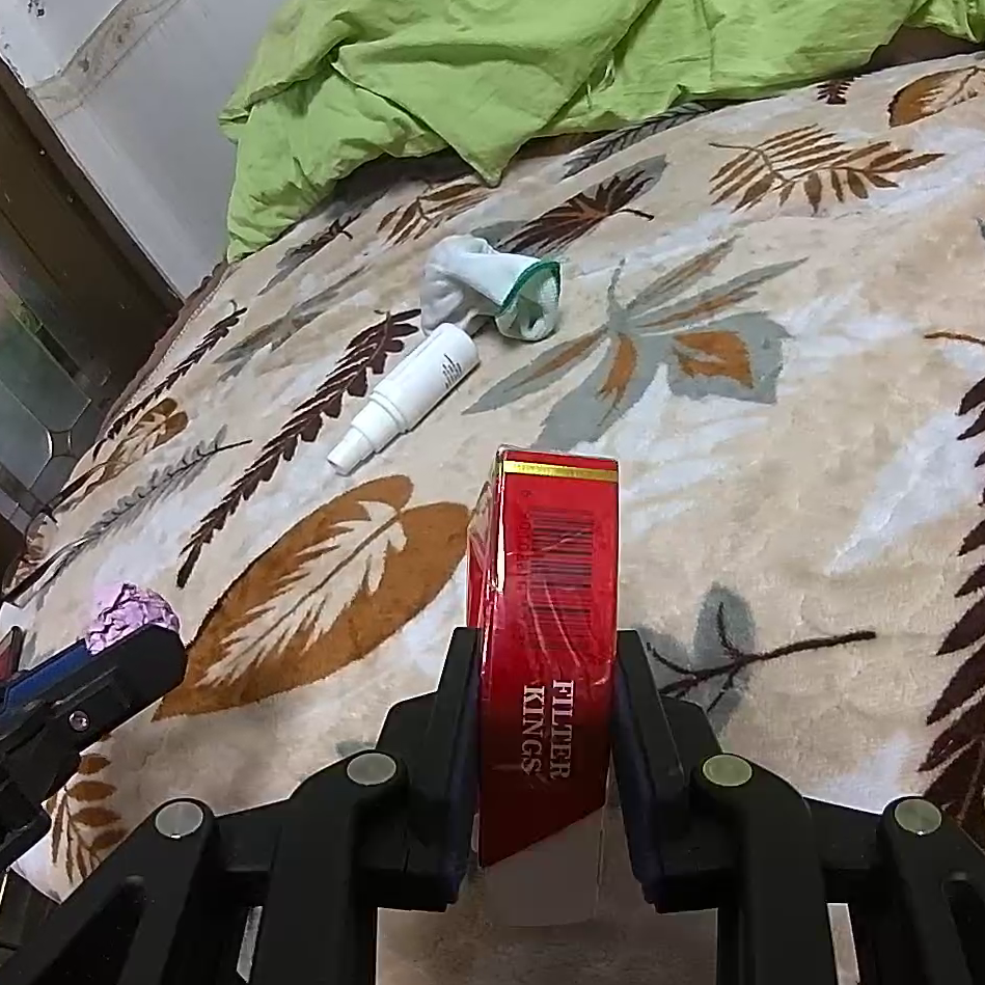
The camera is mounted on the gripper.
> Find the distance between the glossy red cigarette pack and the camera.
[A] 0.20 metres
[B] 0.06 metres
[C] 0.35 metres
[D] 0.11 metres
D
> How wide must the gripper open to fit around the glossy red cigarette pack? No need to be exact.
0.02 metres.
